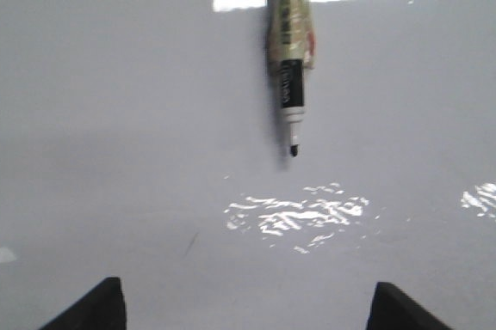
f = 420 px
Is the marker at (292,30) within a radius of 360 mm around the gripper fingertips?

yes

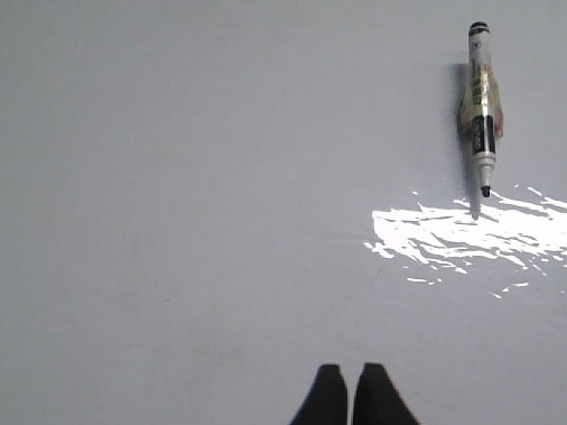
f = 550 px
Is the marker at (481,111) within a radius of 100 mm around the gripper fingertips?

no

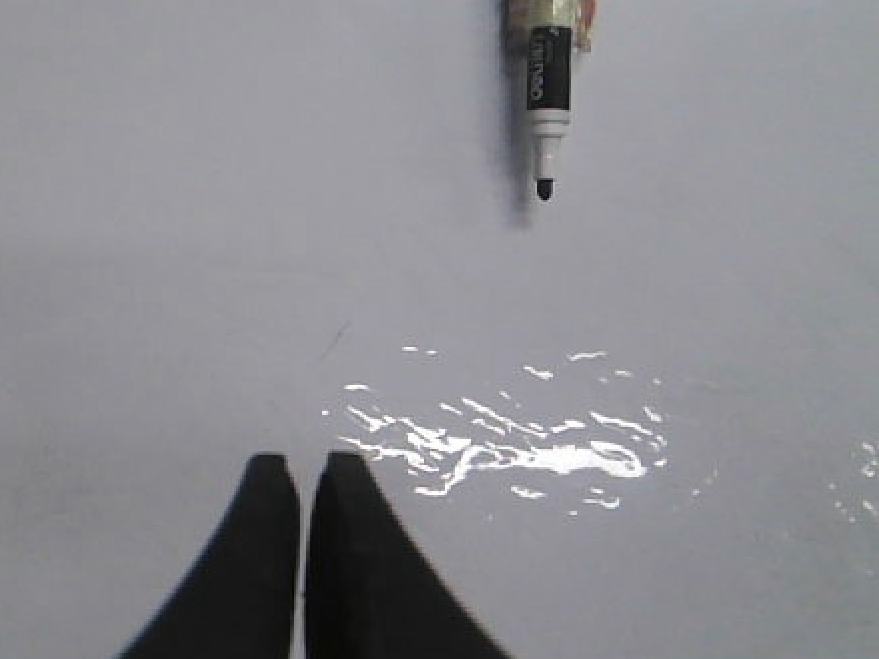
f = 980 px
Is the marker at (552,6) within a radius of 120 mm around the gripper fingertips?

no

